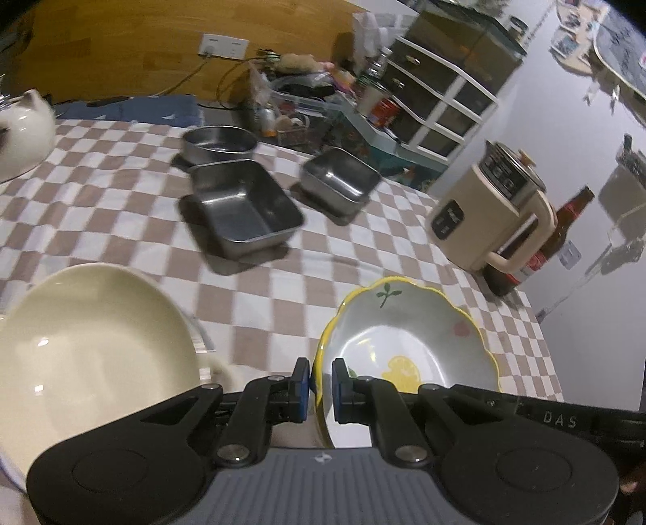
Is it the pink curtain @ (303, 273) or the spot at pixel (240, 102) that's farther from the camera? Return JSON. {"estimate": null}
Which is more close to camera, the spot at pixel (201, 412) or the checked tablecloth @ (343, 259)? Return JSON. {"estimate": "spot at pixel (201, 412)"}
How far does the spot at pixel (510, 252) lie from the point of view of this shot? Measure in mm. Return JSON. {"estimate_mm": 454}
